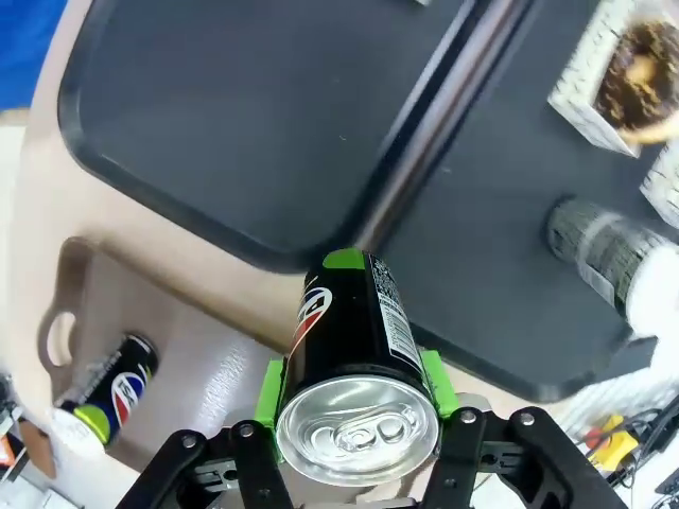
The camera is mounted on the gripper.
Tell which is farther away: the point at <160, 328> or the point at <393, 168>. point at <160, 328>
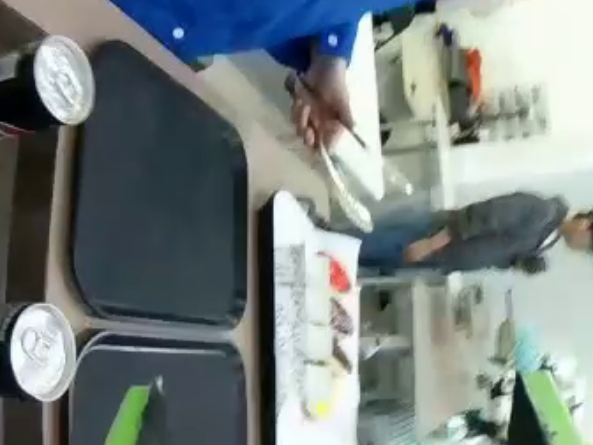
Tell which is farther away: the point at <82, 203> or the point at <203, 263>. point at <203, 263>
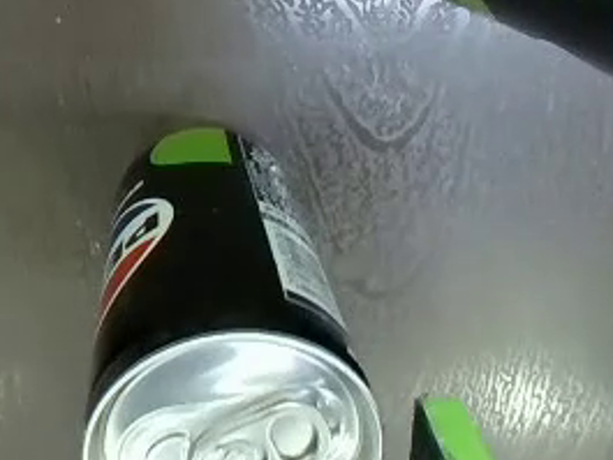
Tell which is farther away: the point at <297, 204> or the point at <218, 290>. point at <297, 204>
